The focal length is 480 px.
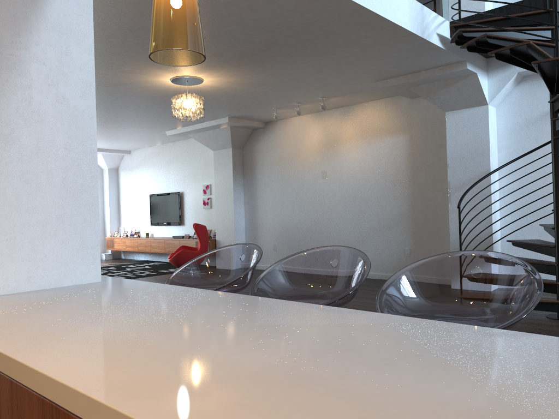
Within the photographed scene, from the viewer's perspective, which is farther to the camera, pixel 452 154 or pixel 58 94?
pixel 452 154

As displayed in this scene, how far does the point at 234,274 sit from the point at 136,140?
9.66m

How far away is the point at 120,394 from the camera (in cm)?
88

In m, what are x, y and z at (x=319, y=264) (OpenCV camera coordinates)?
(0.18, 0.26, 2.26)

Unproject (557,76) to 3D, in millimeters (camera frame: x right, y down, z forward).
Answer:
(2669, -1278, 4655)

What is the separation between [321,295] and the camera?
2187 mm

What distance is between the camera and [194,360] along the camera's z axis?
1.07 metres

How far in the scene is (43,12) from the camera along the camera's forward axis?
2267 millimetres

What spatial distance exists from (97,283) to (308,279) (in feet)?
3.37

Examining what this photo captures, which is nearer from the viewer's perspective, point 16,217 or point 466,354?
point 466,354

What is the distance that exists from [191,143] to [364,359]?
1086cm

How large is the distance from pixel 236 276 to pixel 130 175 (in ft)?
37.7

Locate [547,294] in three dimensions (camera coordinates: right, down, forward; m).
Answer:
(3.47, 1.10, 6.27)

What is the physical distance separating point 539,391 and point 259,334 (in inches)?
26.5

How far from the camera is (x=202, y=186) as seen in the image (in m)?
11.2

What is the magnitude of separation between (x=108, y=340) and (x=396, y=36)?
4.72 m

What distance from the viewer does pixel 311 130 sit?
9.02m

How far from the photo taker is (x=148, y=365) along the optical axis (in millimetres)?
1047

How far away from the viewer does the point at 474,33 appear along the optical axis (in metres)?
4.95

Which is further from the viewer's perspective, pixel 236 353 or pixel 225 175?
pixel 225 175

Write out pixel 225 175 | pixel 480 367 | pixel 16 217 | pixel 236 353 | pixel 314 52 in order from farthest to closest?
pixel 225 175 → pixel 314 52 → pixel 16 217 → pixel 236 353 → pixel 480 367

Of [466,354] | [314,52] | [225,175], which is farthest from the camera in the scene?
[225,175]

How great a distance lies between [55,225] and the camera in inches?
89.8
